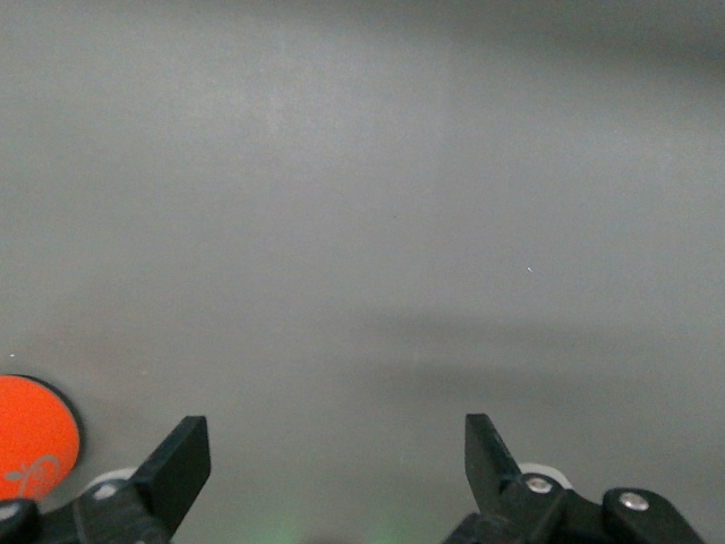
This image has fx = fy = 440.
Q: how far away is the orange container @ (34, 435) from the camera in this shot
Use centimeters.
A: 55.4
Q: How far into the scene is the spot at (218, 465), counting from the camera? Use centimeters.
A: 64.5
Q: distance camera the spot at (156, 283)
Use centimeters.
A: 59.7
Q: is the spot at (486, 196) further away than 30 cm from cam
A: Yes.
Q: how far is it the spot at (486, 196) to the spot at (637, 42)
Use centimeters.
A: 25.8
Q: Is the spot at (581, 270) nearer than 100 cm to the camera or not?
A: Yes.
